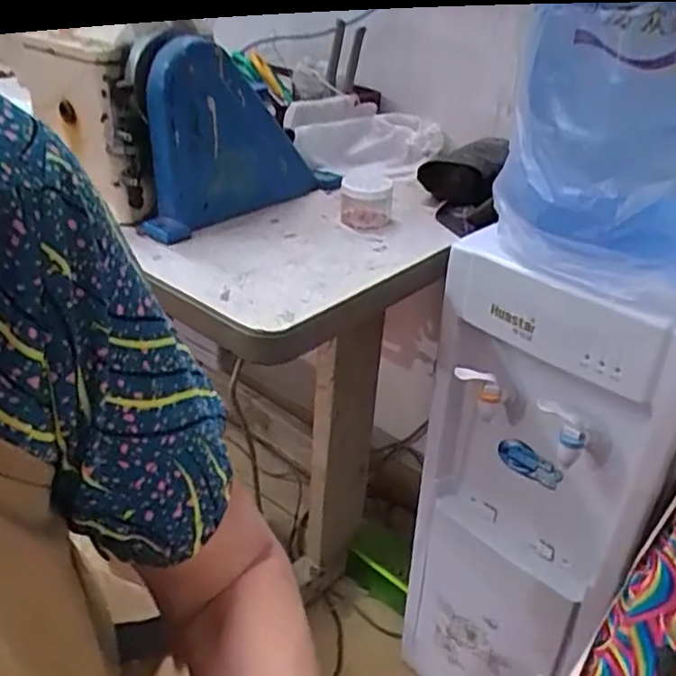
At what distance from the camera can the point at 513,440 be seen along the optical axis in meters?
0.81

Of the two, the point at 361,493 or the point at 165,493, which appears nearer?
the point at 165,493

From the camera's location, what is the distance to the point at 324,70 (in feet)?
3.60

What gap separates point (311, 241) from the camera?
847 millimetres

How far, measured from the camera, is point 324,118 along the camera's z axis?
1.09 metres

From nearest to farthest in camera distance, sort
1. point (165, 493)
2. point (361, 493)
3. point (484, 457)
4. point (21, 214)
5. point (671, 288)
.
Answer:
point (21, 214) → point (165, 493) → point (671, 288) → point (484, 457) → point (361, 493)

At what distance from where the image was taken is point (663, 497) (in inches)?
28.45

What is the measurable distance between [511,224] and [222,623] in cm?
55.8

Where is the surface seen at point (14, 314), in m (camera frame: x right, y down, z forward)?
(-0.109, -0.008, 0.226)

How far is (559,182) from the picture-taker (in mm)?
640

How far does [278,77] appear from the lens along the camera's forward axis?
125.1 cm

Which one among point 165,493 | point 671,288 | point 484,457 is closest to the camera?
point 165,493

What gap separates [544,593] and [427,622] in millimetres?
282

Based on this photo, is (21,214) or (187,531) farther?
(187,531)

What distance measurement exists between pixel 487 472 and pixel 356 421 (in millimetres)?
495

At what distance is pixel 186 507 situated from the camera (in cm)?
30.9

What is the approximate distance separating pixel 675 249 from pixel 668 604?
30.5 centimetres

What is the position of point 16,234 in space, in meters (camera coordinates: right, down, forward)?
(-0.106, -0.034, 0.221)

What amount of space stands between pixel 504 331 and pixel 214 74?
1.483ft

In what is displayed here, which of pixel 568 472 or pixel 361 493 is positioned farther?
pixel 361 493

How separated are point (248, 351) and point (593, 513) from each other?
451mm

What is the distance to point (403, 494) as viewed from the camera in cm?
148.2

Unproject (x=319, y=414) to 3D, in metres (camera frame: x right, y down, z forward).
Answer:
(-0.030, 0.125, 1.099)
